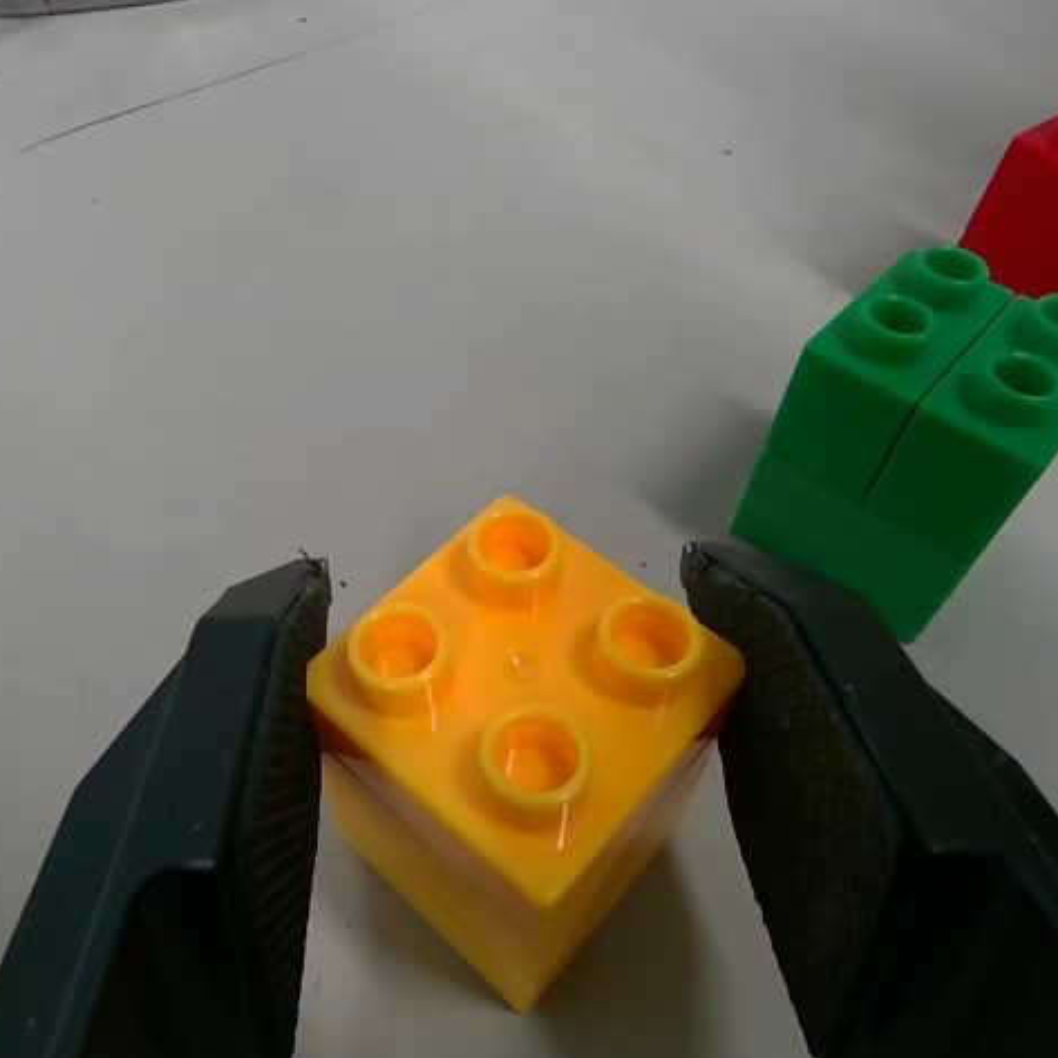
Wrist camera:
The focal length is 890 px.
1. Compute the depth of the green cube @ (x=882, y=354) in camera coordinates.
Approximately 10.4 centimeters.
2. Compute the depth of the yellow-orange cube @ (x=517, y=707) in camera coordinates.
Approximately 7.8 centimeters.
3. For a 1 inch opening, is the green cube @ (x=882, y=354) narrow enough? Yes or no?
Yes.
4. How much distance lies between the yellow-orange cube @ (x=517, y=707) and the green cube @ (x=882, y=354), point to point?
Approximately 6.5 centimeters.
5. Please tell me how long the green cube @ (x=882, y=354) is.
Approximately 3.6 centimeters.
